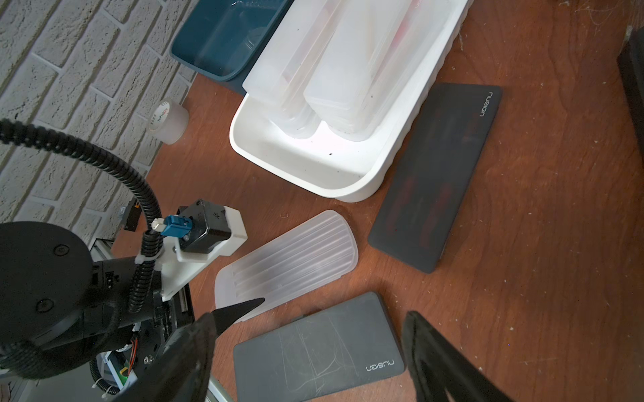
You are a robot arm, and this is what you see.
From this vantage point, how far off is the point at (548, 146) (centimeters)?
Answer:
Approx. 21.5 centimeters.
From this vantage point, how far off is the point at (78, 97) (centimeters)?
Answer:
Approx. 50.3 centimeters.
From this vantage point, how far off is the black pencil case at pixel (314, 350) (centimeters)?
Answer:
Approx. 23.3 centimeters.
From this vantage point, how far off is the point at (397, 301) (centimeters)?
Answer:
Approx. 23.4 centimeters.
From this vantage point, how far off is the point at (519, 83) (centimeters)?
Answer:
Approx. 24.2 centimeters.
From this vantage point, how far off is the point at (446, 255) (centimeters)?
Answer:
Approx. 22.6 centimeters.
